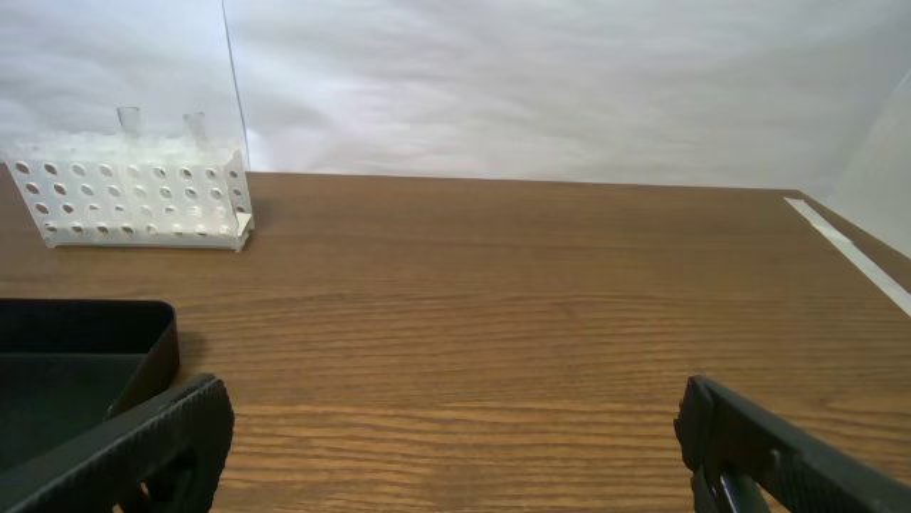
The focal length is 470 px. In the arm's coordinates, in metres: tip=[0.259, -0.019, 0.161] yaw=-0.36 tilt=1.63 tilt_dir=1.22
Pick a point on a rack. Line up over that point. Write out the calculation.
Rack: at (131, 201)
Where the gripper would land: below the picture
Offset right in the picture ≈ -0.307 m
Offset up in the picture ≈ 0.295 m
Picture right, in the arm's axes = (cos(yaw), sin(yaw)) = (cos(-0.36), sin(-0.36)) = (0.936, -0.352)
Picture up, in the arm's axes = (-sin(yaw), cos(yaw)) = (0.352, 0.936)
Move = offset right × picture right + offset up × picture up = -0.307 × (0.936, -0.352) + 0.295 × (0.352, 0.936) = (-0.184, 0.384) m
Target = tip + move = (0.259, -0.019) + (-0.184, 0.384) = (0.075, 0.365) m
Distance to move = √((-0.184)² + 0.384²) = 0.426 m
Lined up before the move (within 0.02 m)? 0.426 ≥ 0.02, so no
